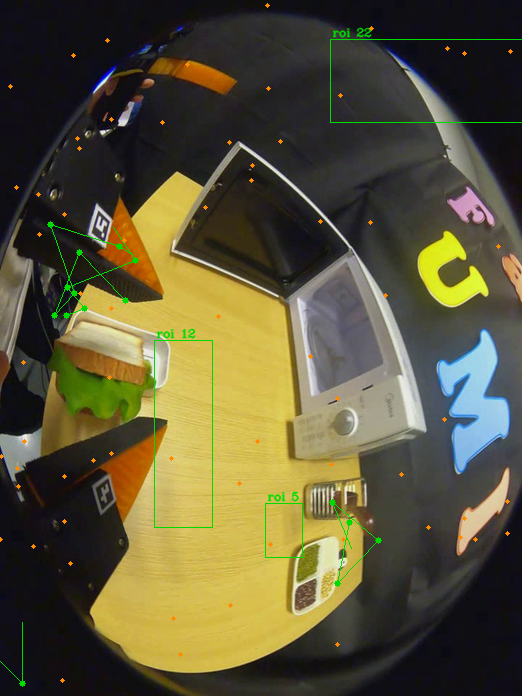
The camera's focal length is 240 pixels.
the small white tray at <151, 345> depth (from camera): 9 in
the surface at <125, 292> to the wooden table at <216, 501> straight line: 10 in
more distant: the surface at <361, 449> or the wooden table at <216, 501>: the surface at <361, 449>
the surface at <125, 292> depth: 4 in
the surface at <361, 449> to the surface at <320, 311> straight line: 13 in
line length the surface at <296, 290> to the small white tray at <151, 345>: 15 in
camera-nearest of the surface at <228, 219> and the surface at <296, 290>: the surface at <228, 219>
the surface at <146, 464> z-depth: 4 in
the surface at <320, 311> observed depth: 21 in
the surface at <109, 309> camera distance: 9 in
